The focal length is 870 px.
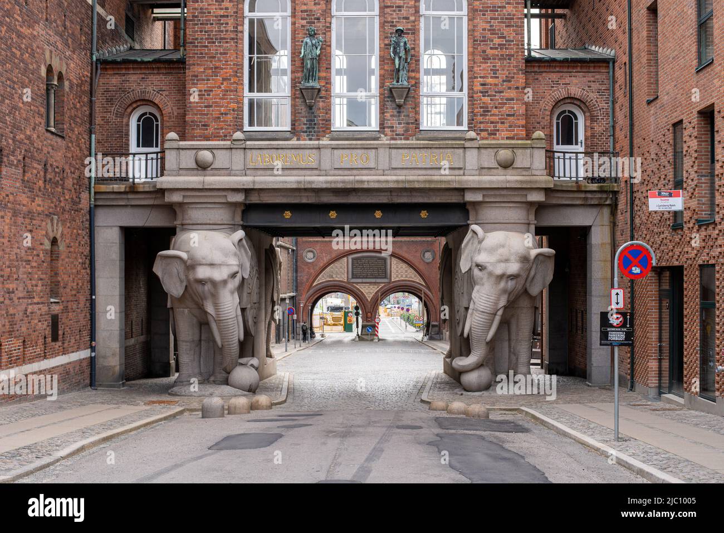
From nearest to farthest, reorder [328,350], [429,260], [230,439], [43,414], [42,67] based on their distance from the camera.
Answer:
[230,439] < [43,414] < [42,67] < [328,350] < [429,260]

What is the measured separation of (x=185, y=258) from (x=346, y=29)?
24.0 feet

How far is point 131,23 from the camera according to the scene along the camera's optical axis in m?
26.5

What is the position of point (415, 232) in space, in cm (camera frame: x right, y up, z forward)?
(156, 101, 2561)

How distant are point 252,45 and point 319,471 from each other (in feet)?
47.2

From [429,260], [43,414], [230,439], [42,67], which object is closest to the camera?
[230,439]

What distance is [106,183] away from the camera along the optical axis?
72.8ft

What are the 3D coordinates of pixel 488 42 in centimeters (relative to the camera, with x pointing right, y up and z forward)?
(312, 554, 2159)

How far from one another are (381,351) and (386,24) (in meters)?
24.4

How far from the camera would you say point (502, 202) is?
19984mm

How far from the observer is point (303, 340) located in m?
56.3

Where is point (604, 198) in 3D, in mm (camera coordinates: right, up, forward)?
(6053, 1689, 21766)

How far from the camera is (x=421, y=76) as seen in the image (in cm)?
2192

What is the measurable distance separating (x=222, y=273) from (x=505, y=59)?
879cm

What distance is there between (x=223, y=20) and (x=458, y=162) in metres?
6.92

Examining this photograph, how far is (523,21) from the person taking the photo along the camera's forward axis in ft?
70.8

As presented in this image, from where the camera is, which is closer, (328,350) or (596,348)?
(596,348)

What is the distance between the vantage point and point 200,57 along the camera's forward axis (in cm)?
2161

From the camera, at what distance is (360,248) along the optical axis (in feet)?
192

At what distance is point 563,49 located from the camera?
81.9ft

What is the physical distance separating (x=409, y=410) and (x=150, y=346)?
36.0ft

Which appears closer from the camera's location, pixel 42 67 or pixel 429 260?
pixel 42 67

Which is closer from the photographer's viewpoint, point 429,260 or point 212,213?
point 212,213
